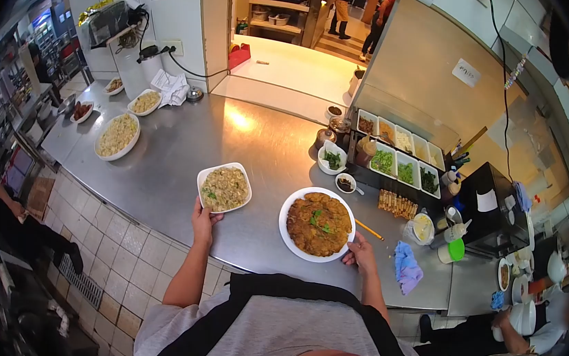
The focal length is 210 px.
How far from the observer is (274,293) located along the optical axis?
0.870 feet

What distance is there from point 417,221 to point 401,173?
191 mm

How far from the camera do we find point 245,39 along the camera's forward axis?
1118 mm

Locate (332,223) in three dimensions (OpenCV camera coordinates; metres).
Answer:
(0.141, 0.133, 0.596)

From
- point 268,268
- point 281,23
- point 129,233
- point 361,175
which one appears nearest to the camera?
point 268,268

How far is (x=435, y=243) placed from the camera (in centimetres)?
63.1

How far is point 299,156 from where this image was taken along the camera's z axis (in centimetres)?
73.3

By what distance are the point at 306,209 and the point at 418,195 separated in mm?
465

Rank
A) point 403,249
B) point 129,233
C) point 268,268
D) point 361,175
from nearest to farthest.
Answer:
point 268,268, point 403,249, point 361,175, point 129,233

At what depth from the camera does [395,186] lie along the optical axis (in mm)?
711

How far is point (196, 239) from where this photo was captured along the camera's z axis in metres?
0.47

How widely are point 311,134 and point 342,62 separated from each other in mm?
766

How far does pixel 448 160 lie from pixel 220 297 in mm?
981

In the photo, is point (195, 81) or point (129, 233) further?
point (129, 233)

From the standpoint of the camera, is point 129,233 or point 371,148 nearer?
point 371,148

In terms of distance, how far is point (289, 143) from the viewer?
0.76 metres

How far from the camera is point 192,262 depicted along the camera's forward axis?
0.42 m

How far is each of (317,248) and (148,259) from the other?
1295 millimetres

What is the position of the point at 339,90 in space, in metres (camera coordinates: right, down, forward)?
(0.293, -0.473, 1.040)

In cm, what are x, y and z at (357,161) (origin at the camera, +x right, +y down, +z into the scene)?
(23.5, -5.3, 65.4)

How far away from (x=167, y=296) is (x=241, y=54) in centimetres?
116.4

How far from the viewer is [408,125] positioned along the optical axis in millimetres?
758

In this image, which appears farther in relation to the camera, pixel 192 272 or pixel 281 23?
pixel 281 23
